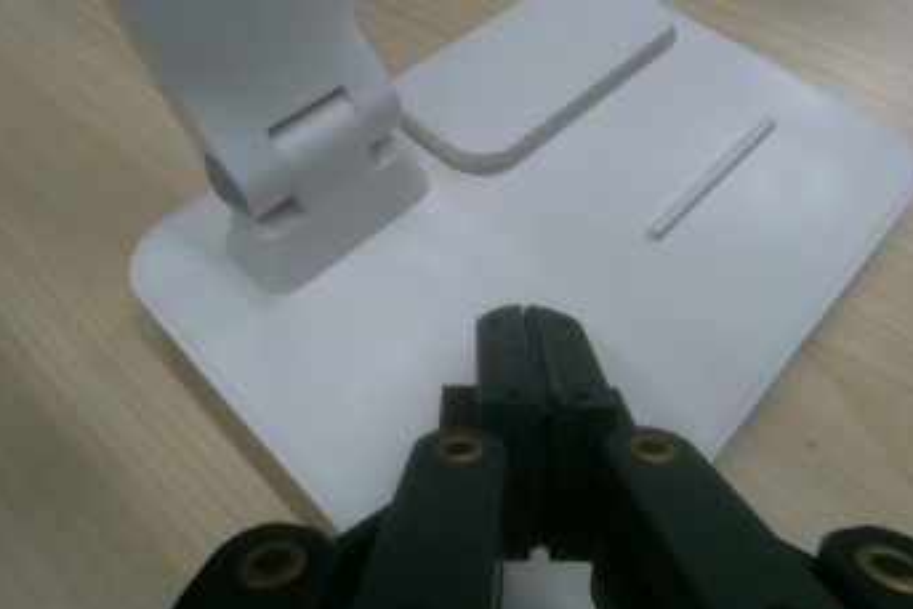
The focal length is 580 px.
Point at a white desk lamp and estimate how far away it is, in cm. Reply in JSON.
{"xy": [634, 184], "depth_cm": 14.3}
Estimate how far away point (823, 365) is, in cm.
13.3
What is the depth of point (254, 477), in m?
0.120
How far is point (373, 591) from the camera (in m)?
0.049
